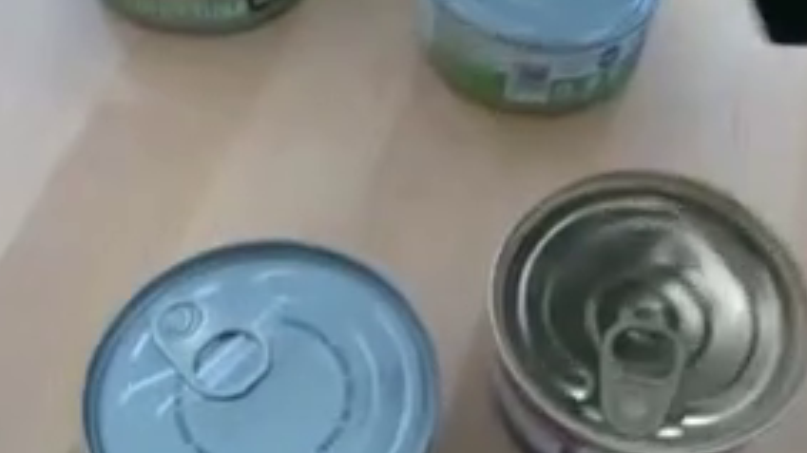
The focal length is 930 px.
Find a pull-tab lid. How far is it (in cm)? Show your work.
Pixel: (266, 368)
Endpoints: (85, 407), (437, 370)
Size in pixels = sqrt((437 - 85)^2 + (407 - 370)^2) = 354 px
Real size: about 8.5 cm
Distance from the camera = focal length * real size / size in pixels = 930 * 8.5 / 354 = 22.3 cm
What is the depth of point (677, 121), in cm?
32.7
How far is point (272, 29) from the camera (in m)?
0.324
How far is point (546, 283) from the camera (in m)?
0.241
